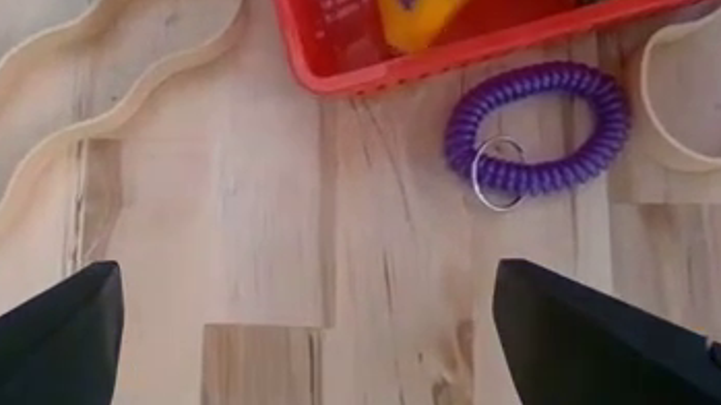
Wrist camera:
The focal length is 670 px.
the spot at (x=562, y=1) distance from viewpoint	23.7 cm
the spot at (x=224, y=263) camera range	22.3 cm
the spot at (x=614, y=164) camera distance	23.3 cm
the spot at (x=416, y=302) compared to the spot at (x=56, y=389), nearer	the spot at (x=56, y=389)
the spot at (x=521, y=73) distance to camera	22.7 cm
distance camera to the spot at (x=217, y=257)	22.4 cm
